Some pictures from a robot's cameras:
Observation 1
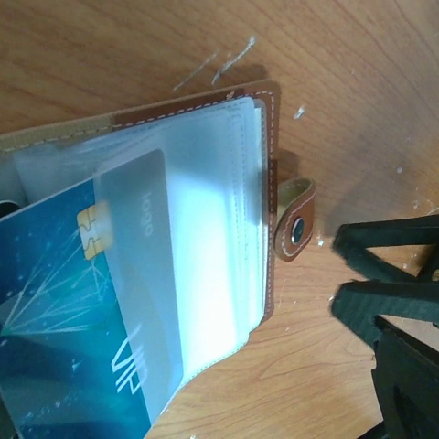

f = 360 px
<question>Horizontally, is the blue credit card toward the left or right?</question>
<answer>Left</answer>
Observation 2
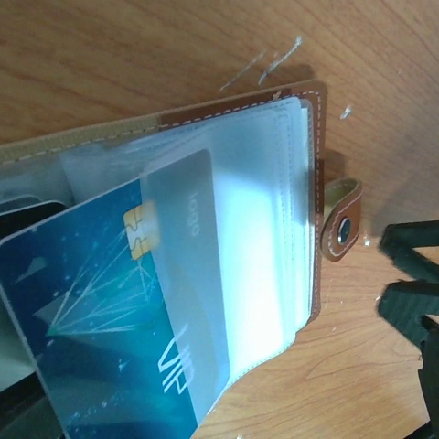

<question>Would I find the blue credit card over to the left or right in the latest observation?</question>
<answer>Left</answer>
